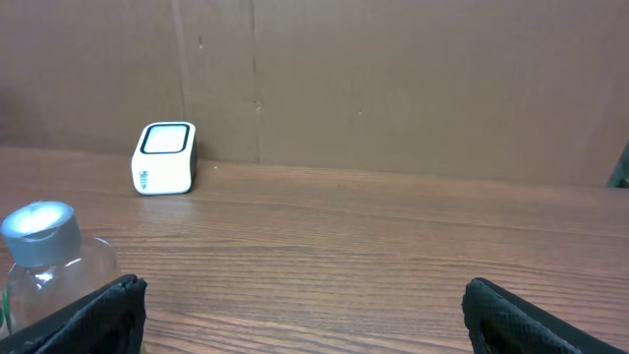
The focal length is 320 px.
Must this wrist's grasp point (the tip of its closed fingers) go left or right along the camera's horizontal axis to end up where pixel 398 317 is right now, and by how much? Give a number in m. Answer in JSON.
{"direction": "right", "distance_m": 0.085}

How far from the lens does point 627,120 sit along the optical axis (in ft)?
1.734

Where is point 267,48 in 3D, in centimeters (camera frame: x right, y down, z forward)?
(-7.7, -22.2, 55.7)

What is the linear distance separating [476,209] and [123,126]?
2.267ft

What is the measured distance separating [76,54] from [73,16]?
0.224ft

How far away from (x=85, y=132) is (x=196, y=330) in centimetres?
59.6

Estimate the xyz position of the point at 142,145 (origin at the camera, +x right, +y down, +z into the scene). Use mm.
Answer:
(-278, -50, 523)

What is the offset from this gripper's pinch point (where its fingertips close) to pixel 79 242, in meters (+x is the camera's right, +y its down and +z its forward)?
(-0.136, 0.004, 0.090)

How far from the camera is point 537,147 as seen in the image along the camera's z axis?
1.861 feet

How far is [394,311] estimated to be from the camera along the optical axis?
317mm

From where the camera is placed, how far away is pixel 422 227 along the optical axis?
45.3 centimetres

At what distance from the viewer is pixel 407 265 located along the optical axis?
1.241 ft

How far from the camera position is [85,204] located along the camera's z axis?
48.8 centimetres

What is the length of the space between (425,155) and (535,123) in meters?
0.190

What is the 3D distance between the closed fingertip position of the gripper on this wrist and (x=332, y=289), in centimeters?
26.4

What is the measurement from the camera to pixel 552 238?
17.18 inches

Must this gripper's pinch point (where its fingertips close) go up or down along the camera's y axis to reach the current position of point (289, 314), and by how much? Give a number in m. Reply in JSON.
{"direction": "down", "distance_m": 0.101}

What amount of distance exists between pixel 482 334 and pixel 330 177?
511mm

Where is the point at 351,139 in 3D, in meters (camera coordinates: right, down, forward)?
(0.075, -0.069, 0.607)

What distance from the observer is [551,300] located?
334mm

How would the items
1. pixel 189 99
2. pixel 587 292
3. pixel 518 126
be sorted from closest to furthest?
1. pixel 587 292
2. pixel 518 126
3. pixel 189 99

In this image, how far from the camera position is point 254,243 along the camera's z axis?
41.1 centimetres

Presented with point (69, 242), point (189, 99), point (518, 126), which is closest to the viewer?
point (69, 242)

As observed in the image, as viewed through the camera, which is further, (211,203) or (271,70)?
(271,70)

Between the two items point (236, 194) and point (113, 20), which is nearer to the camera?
point (236, 194)

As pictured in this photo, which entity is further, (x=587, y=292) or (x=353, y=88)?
(x=353, y=88)

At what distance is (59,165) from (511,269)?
0.778m
